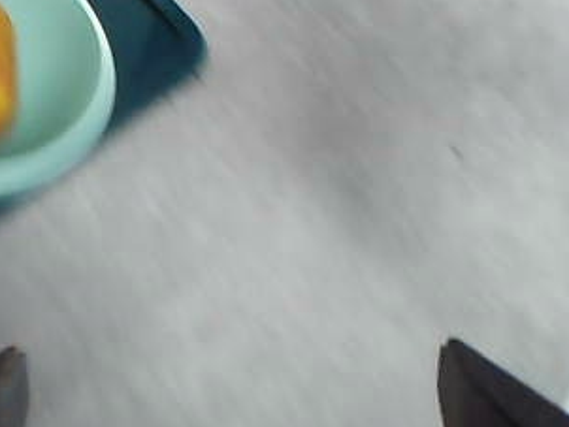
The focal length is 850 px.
### Can you measure the surface at 176,187 to the surface at 473,324? Report lengths in millimetres. Reply in plain English.
Taking depth into account, the surface at 176,187 and the surface at 473,324 are 174mm apart.

### Please report the distance between the lens and the surface at 568,369. Report lengths in millimetres. Reply in plain English.
The camera is separated from the surface at 568,369 by 478mm.

### Can you see whether the surface at 496,27 or the surface at 176,187 is farther from the camera? Reply in plain English.
Comparing how far the surface at 496,27 and the surface at 176,187 are from the camera, the farther is the surface at 496,27.

### How much distance separates the camera from the surface at 473,324? Report lengths in millimetres. Reply in plain English.
Along the camera's viewing axis, the surface at 473,324 is 462mm out.

### What is the distance between the camera and the surface at 97,27? Report lengths in millimetres. Reply in plain English.
The surface at 97,27 sits 367mm from the camera.

### Guess how far the surface at 48,187 is from the lens. Report lengths in millimetres. Reply in plain English.
Looking through the camera, the surface at 48,187 is about 385mm away.

### What's the camera's distance to the surface at 441,17? Report lengths in millimetres. Reply in plain English.
Along the camera's viewing axis, the surface at 441,17 is 569mm out.

